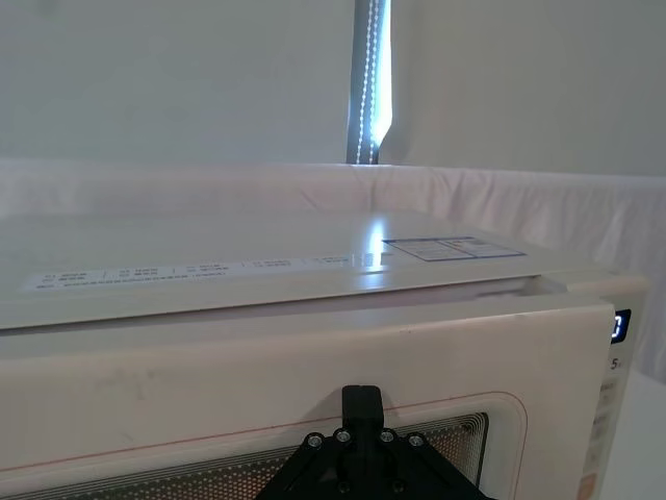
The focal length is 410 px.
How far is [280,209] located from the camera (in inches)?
19.50

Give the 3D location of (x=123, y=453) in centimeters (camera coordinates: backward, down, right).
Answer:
(-16.2, 8.1, -8.4)

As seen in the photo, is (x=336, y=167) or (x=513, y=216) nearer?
(x=336, y=167)

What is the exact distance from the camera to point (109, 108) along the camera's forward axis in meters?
0.631

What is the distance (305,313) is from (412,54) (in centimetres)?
72.6

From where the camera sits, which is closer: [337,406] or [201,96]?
[337,406]

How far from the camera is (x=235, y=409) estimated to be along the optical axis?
0.169m

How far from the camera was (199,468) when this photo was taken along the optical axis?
0.557 feet

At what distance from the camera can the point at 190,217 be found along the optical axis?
443 mm

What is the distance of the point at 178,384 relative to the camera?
0.163 m

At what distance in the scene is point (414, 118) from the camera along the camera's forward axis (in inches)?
31.99

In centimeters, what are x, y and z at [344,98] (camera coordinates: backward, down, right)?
(-76.1, -28.0, 1.6)

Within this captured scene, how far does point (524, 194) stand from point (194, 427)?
62.9cm

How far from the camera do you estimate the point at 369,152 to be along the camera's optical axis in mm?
799

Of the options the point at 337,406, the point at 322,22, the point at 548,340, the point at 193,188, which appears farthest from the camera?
the point at 322,22

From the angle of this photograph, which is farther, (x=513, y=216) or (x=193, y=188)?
(x=513, y=216)

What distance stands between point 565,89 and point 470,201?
0.462m

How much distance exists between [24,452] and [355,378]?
129 millimetres

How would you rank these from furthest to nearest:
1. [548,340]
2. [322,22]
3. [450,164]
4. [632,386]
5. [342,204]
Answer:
[450,164], [322,22], [632,386], [342,204], [548,340]

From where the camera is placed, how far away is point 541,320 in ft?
0.646

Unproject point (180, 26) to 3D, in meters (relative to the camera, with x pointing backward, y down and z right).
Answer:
(-0.638, -0.348, -0.243)

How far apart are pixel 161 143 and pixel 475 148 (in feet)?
1.991

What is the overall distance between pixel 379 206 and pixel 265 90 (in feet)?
1.039
